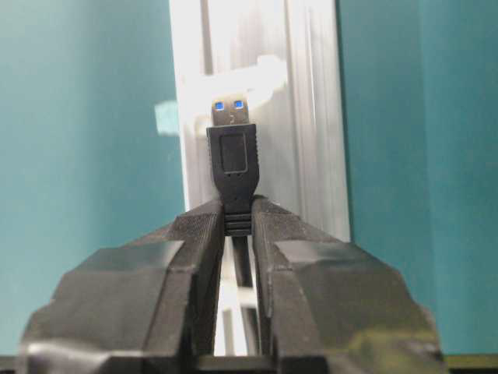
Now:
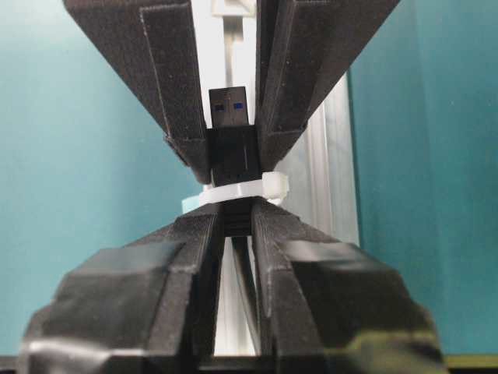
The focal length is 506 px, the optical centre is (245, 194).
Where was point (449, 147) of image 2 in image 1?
[446, 54]
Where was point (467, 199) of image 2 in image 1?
[463, 109]
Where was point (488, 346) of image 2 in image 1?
[478, 258]
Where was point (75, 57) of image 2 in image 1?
out of view
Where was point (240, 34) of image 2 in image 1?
out of view
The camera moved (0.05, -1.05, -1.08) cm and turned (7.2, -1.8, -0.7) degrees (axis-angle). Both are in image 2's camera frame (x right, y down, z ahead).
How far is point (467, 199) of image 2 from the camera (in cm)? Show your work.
In image 1: (463, 109)
Lens distortion: small
Corrected for the turn = (463, 109) rotated by (-7.2, 1.8, 0.7) degrees = (480, 175)
Disparity in y = 175 - 199 = -24 px
Pixels from centre = 175 - 194 = -19 px
Depth = (focal length * move down - pixels from centre * move ahead) / disparity = (506 * (-1.05) - (-19) * (-1.08)) / (-24) = (-531.3 - 20.52) / (-24) = -551.82 / (-24) = 23.0 cm
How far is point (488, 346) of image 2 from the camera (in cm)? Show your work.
In image 1: (478, 258)
Lens distortion: small
Corrected for the turn = (478, 258) rotated by (-7.2, 1.8, 0.7) degrees = (502, 329)
Disparity in y = 329 - 346 = -17 px
Pixels from centre = 329 - 194 = 135 px
Depth = (focal length * move down - pixels from centre * move ahead) / disparity = (506 * (-1.05) - 135 * (-1.08)) / (-17) = (-531.3 - (-145.8)) / (-17) = -385.5 / (-17) = 22.7 cm
